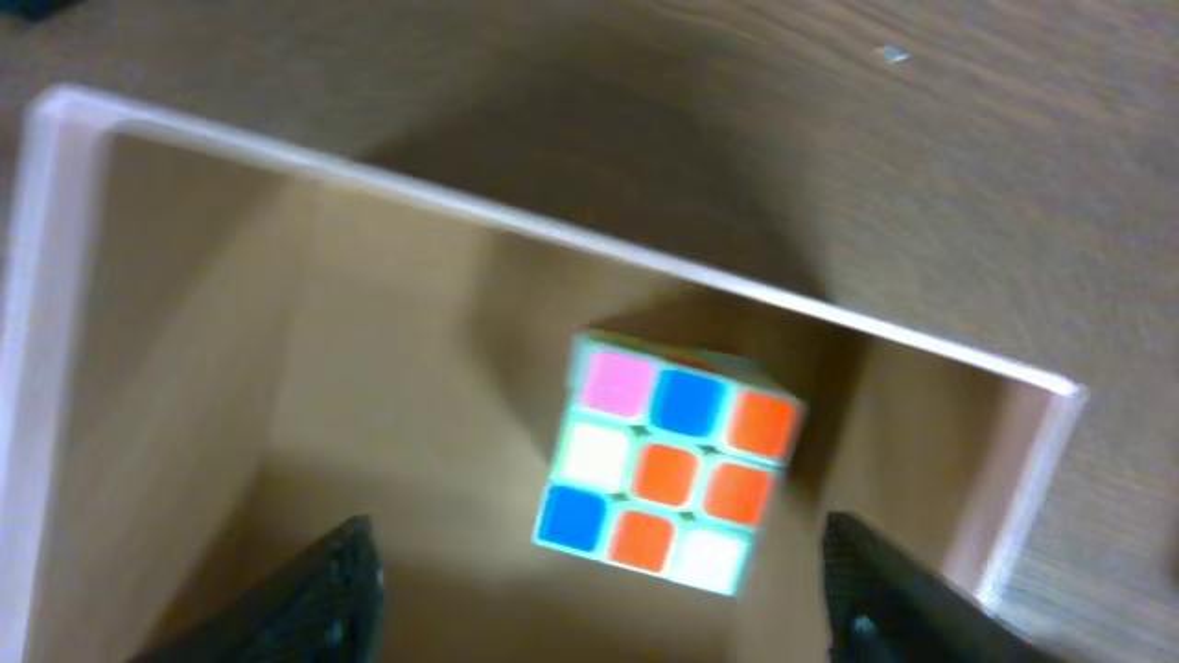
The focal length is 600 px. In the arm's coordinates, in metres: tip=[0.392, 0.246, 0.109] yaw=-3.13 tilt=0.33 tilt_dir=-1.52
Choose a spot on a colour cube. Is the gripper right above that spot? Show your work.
Colour cube: at (682, 422)
Where the gripper would land: (588, 439)
Offset right in the image ~ 0.024 m
Offset up in the image ~ 0.005 m
Image right, in the arm's axes = (cos(yaw), sin(yaw)) = (cos(-3.13), sin(-3.13)) = (-1.000, -0.012)
Image up, in the arm's axes = (-sin(yaw), cos(yaw)) = (0.012, -1.000)
Move = offset right * image right + offset up * image up = 0.024 * (-1.000, -0.012) + 0.005 * (0.012, -1.000) = (-0.024, -0.005) m
New position = tip + move = (0.392, 0.246) + (-0.024, -0.005) = (0.368, 0.241) m
Length of the move = sqrt((-0.024)**2 + (-0.005)**2) = 0.025 m
Lined up (within 0.02 m)? 0.025 >= 0.02, so no
